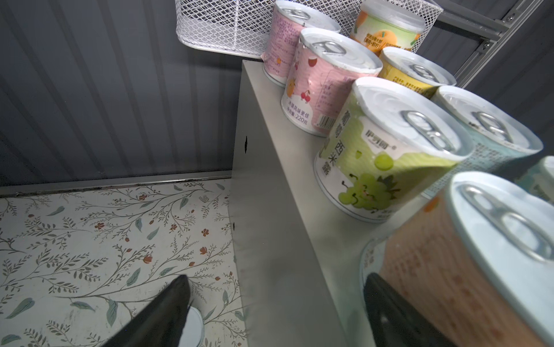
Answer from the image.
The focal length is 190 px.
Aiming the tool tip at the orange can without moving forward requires 6 centimeters right and 3 centimeters up.
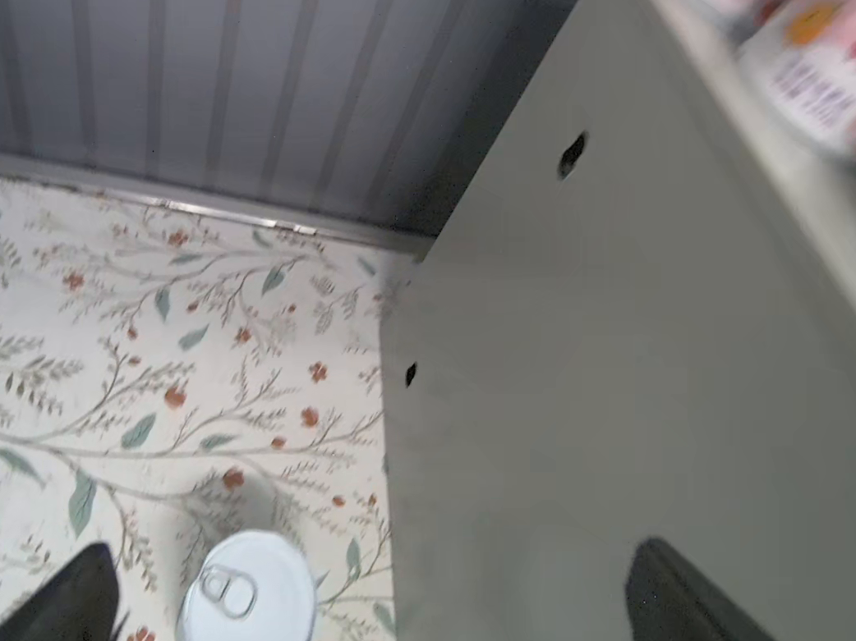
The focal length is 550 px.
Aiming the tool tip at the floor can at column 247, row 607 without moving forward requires 7 centimeters left and 22 centimeters down.
